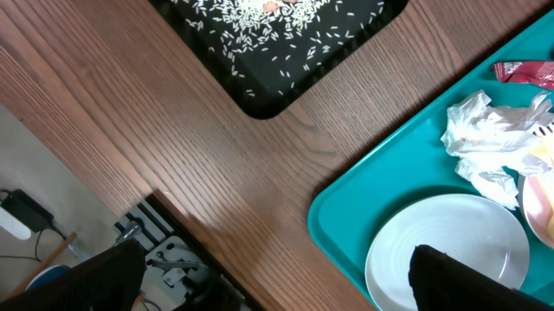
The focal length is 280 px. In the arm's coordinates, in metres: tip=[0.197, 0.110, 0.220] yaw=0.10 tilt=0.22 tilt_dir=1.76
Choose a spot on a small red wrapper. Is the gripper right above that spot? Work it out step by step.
Small red wrapper: pixel (533, 72)
Spot straight below the gripper: (281, 138)
Gap right in the picture ~ 0.252 m
Gap up in the picture ~ 0.074 m
Picture right, in the arm's axes = (cos(yaw), sin(yaw)) = (cos(0.10), sin(0.10)) = (0.995, 0.100)
Picture up, in the arm's axes = (-sin(yaw), cos(yaw)) = (-0.100, 0.995)
Move = gap right * picture right + gap up * picture up = 0.252 * (0.995, 0.100) + 0.074 * (-0.100, 0.995) = (0.243, 0.099) m
Goal = tip + move = (0.197, 0.110) + (0.243, 0.099) = (0.440, 0.209) m
Distance to move = sqrt(0.243**2 + 0.099**2) = 0.262 m
Lined up (within 0.02 m)? 0.262 >= 0.02, so no
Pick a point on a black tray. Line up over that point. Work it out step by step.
Black tray: pixel (256, 79)
Spot straight below the gripper: (281, 138)
Gap right in the picture ~ -0.027 m
Gap up in the picture ~ 0.064 m
Picture right, in the arm's axes = (cos(yaw), sin(yaw)) = (cos(0.10), sin(0.10)) = (0.995, 0.100)
Picture up, in the arm's axes = (-sin(yaw), cos(yaw)) = (-0.100, 0.995)
Move = gap right * picture right + gap up * picture up = -0.027 * (0.995, 0.100) + 0.064 * (-0.100, 0.995) = (-0.033, 0.061) m
Goal = tip + move = (0.197, 0.110) + (-0.033, 0.061) = (0.164, 0.171) m
Distance to move = sqrt((-0.033)**2 + 0.061**2) = 0.069 m
Lined up before the move (within 0.02 m)? 0.069 >= 0.02, so no
